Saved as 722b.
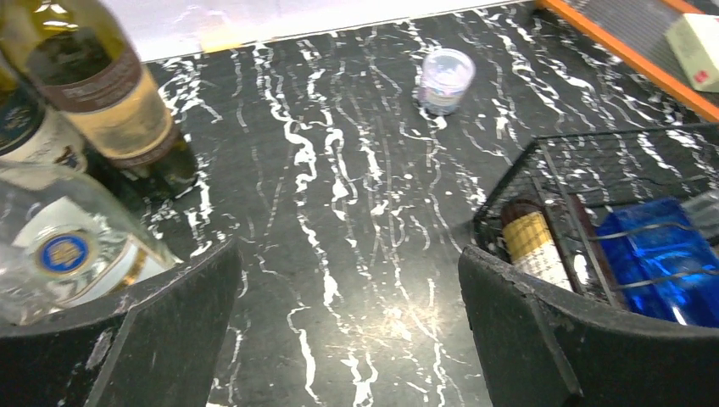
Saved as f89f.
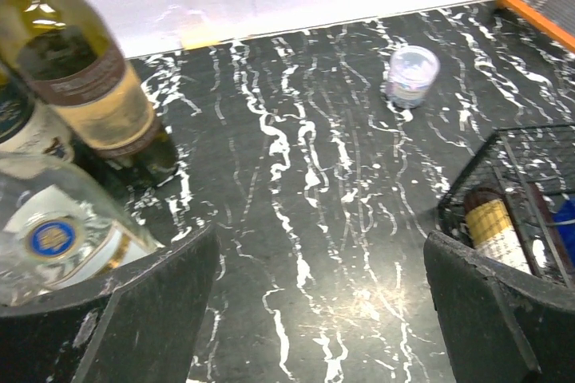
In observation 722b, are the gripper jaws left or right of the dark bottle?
Right.
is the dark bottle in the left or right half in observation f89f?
Left.
